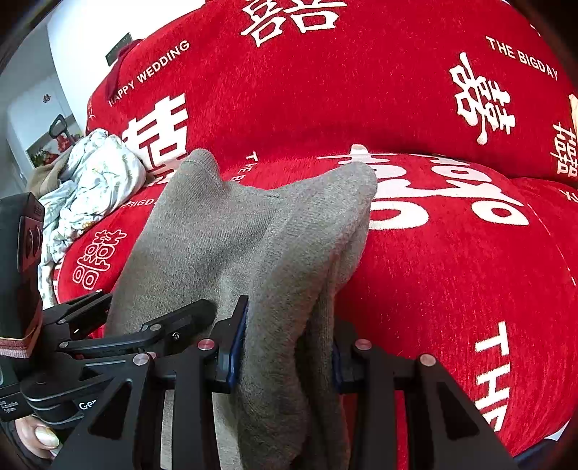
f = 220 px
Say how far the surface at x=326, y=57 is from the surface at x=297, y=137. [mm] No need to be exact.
194 mm
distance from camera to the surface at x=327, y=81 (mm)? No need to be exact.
340 mm
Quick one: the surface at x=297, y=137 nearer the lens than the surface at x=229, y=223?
no
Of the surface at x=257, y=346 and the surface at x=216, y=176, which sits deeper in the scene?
the surface at x=216, y=176
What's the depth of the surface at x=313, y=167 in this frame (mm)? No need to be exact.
404 mm
